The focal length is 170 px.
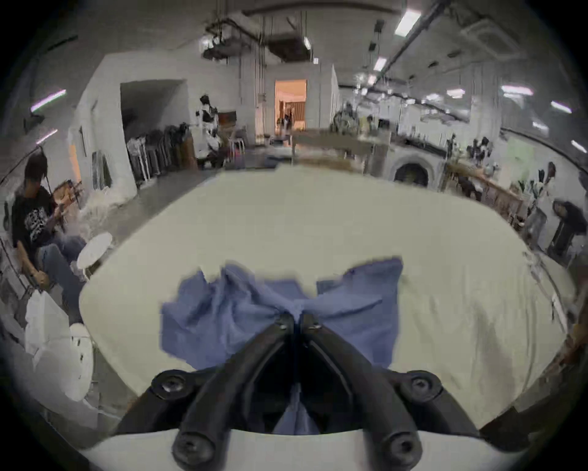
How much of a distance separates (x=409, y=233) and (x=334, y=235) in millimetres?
286

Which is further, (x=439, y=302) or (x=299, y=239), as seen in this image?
(x=299, y=239)

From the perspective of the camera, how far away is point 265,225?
0.516 m

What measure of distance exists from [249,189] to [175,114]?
5.029 metres

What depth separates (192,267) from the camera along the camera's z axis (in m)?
0.370

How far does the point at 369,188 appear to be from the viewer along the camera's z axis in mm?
863

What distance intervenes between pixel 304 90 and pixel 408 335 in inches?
267.07

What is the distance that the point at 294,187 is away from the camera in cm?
78.4

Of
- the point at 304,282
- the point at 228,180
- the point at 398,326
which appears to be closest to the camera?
the point at 398,326

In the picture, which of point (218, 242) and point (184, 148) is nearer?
point (218, 242)

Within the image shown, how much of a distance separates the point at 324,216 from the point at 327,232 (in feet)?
0.308

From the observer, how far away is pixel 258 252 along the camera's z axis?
0.422 metres

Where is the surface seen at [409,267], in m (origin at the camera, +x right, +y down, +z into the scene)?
(0.301, 0.083, 0.388)

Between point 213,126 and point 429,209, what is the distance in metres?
3.804

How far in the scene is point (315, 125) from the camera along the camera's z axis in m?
5.231

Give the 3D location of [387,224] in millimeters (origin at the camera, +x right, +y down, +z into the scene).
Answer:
(328, -42, 559)

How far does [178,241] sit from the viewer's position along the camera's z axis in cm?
44.1

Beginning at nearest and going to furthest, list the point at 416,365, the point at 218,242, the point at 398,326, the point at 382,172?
the point at 416,365
the point at 398,326
the point at 218,242
the point at 382,172

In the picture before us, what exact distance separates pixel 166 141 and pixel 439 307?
5.336 m

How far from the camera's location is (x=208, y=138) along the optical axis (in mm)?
2917

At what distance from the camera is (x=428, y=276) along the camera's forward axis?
1.179 ft

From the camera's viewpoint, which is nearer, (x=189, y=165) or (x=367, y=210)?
(x=367, y=210)

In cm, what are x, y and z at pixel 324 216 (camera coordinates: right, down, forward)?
(10.3, -6.7, 58.0)
